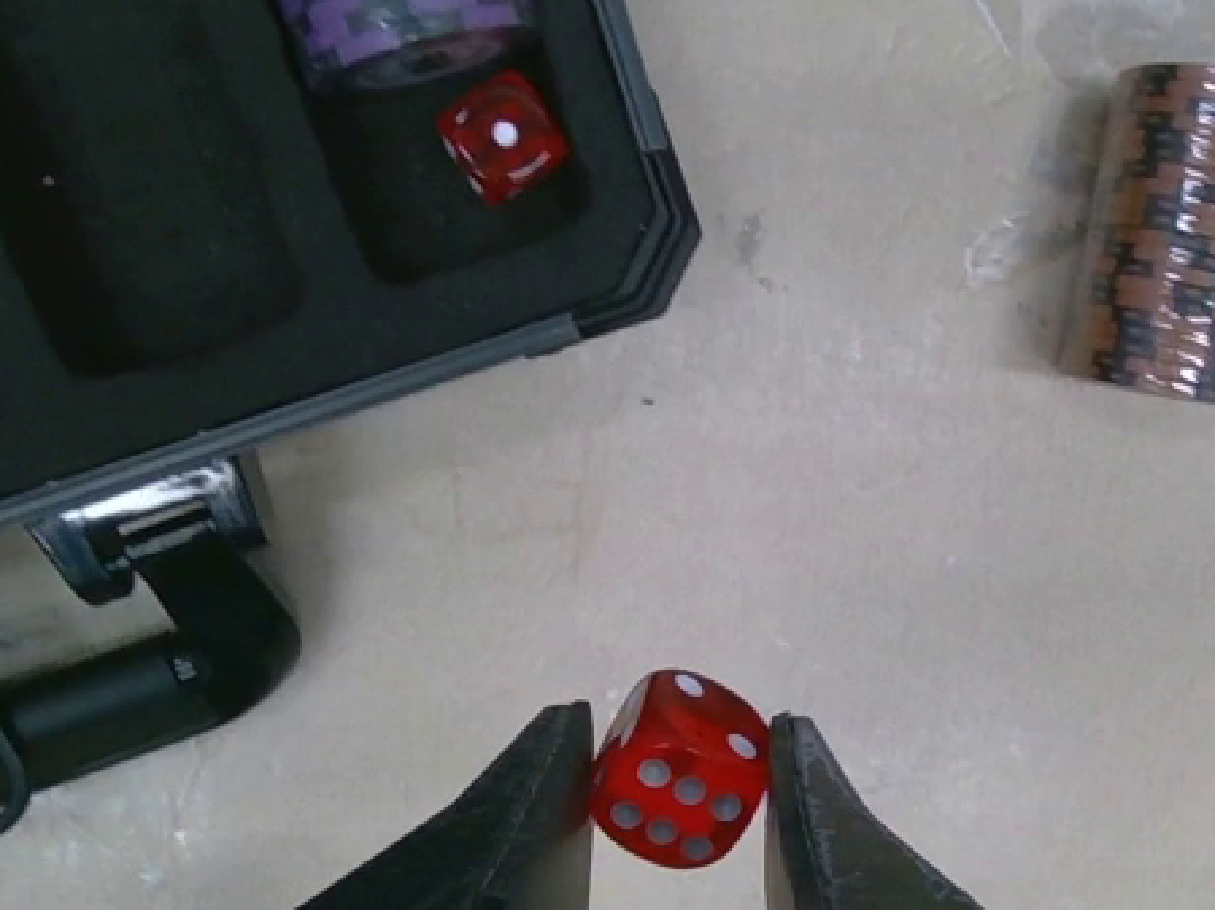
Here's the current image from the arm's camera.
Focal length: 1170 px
Distance of the small red die near x=500, y=130 from the lens? Round it.
~20 centimetres
Estimate the small red die near x=500, y=130's real width, not how big it looks in the image. Round it.
~2 centimetres
